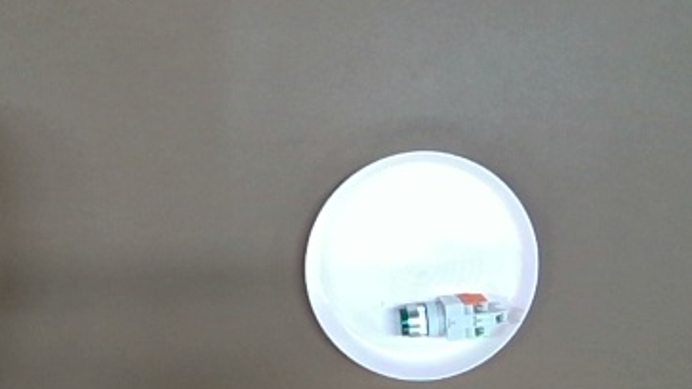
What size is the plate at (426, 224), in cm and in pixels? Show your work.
Actual size: about 18.5 cm
Edge pixels: (305, 266), (536, 266)
Size in the image = 536 - 305 = 231 px
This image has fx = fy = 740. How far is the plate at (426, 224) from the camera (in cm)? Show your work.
Distance from the camera = focal length * actual size / size in the image = 740 * 18.5 / 231 = 59.3 cm
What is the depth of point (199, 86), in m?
0.592
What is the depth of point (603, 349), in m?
0.608
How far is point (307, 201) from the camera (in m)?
0.602
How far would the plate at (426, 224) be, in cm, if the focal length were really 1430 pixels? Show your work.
Distance from the camera = focal length * actual size / size in the image = 1430 * 18.5 / 231 = 114.5 cm
